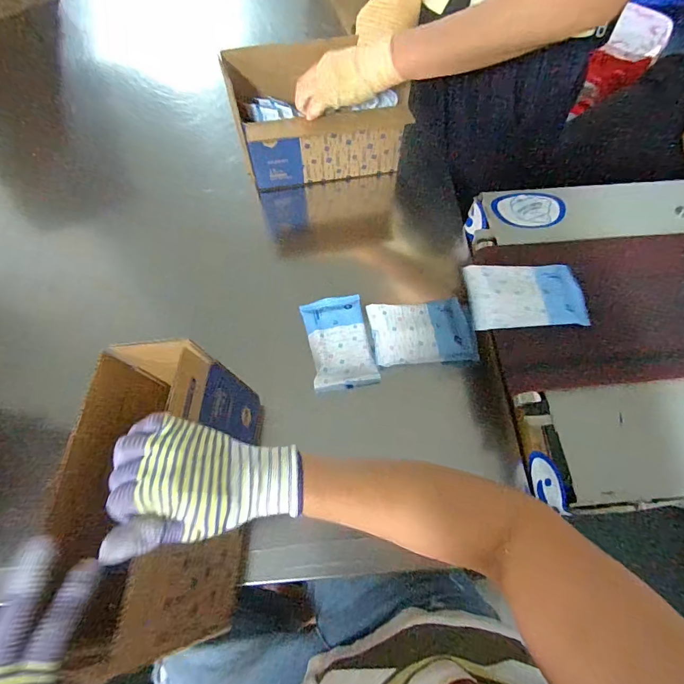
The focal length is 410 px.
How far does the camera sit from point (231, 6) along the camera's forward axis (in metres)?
1.868

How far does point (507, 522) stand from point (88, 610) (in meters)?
0.315

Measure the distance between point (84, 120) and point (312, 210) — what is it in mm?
840

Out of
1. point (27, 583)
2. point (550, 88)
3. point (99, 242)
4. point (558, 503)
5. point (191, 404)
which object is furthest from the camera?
point (99, 242)

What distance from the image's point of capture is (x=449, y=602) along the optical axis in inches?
19.09

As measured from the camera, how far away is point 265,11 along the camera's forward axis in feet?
6.102

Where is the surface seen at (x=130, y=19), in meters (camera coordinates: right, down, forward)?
(-0.943, -1.441, 1.816)

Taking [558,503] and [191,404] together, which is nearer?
[191,404]

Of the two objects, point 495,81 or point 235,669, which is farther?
point 495,81

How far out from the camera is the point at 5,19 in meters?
0.928

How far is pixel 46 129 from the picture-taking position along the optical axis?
3.753 feet

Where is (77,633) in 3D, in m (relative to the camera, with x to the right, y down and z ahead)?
(-0.186, 0.205, 0.286)

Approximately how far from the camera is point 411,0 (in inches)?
22.38

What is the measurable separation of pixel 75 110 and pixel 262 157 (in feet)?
2.746

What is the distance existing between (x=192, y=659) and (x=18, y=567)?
39.0 cm

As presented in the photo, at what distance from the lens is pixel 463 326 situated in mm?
548

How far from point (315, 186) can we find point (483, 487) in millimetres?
560

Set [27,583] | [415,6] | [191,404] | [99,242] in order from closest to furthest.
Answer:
1. [27,583]
2. [191,404]
3. [415,6]
4. [99,242]

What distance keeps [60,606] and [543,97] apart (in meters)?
0.860

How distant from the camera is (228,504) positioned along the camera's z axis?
0.315 meters

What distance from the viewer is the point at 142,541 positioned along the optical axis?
27.8 cm

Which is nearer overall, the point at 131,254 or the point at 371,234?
the point at 371,234

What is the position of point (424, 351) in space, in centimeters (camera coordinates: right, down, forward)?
(10.9, 1.2, 53.6)
